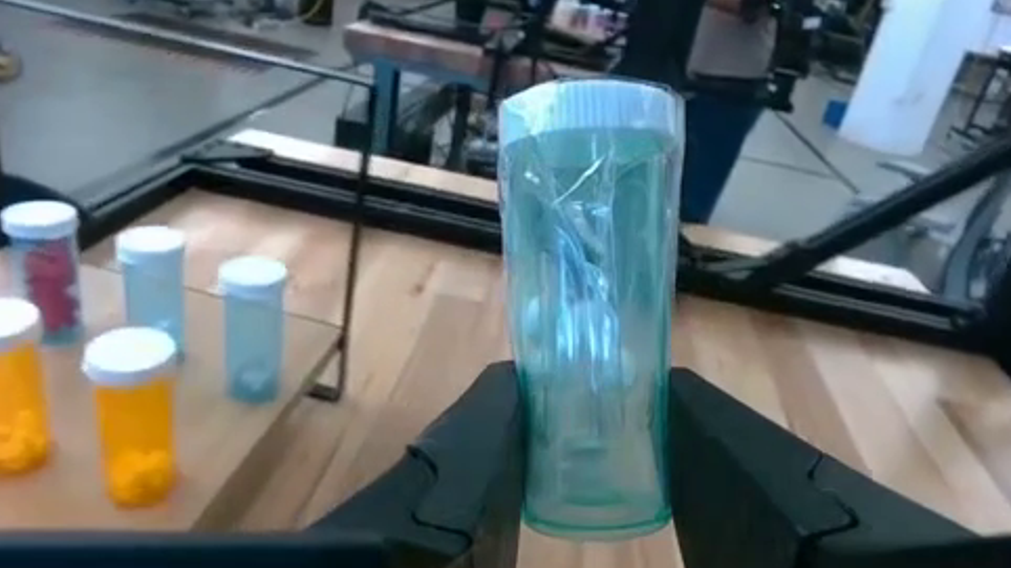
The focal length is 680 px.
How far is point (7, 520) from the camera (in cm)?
22.3
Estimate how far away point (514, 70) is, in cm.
154.9
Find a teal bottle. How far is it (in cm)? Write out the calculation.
Location: (590, 130)
Edges: (577, 537), (593, 80)
Size in the image = √((593 − 577)² + (537 − 80)²) = 457 px
True size ≈ 6.5 cm
Depth = focal length × true size / size in the image = 680 × 6.5 / 457 = 9.7 cm
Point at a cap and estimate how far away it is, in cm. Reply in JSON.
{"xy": [133, 351], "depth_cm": 22.2}
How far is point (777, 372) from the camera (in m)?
0.506
